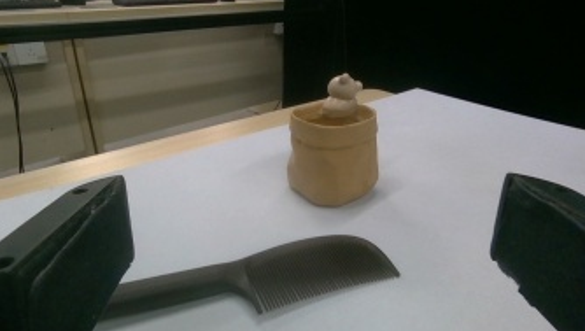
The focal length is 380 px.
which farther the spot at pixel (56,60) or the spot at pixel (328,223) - the spot at pixel (56,60)
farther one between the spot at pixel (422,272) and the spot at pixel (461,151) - the spot at pixel (461,151)
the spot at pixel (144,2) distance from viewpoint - 143 cm
